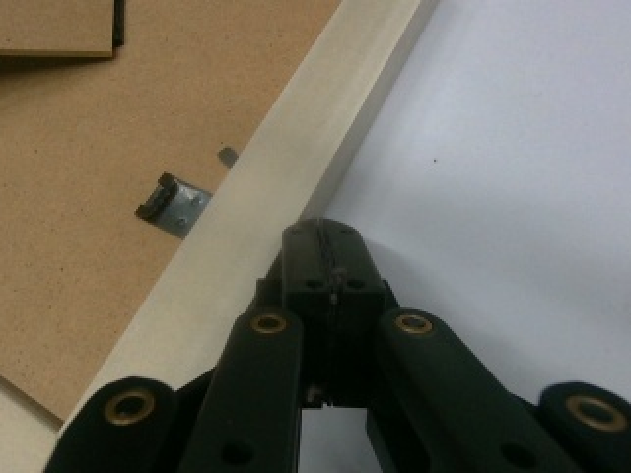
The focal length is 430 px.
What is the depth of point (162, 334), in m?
0.100
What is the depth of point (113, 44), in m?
0.183
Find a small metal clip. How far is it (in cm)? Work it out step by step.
Location: (174, 207)
Endpoints: (162, 227), (185, 181)
Apparent size = √((185 - 162)² + (227 - 181)²) = 51 px
Actual size ≈ 1.6 cm
Depth = focal length × actual size / apparent size = 430 × 1.6 / 51 = 13.5 cm
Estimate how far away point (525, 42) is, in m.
0.144
